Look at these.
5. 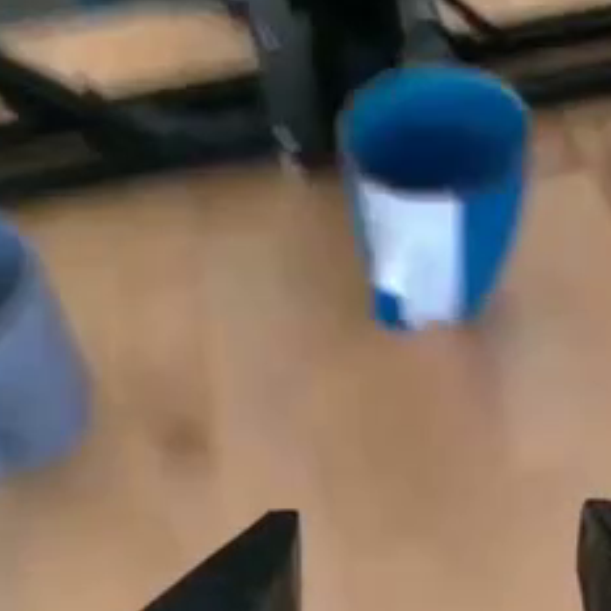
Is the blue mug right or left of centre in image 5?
Right
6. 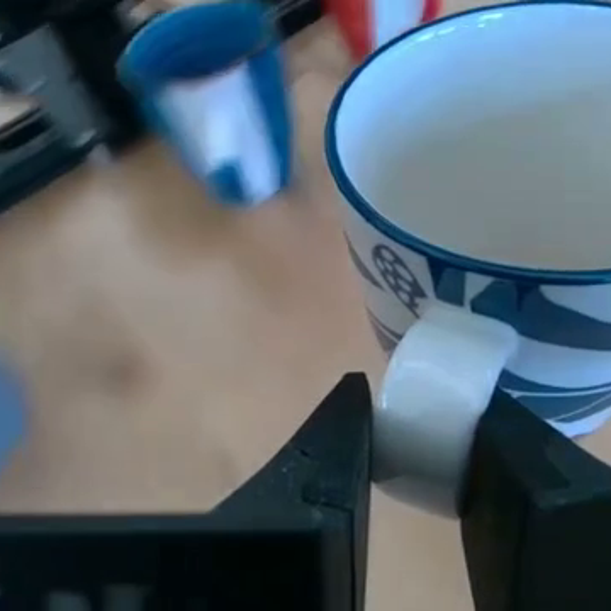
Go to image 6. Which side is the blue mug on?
Left
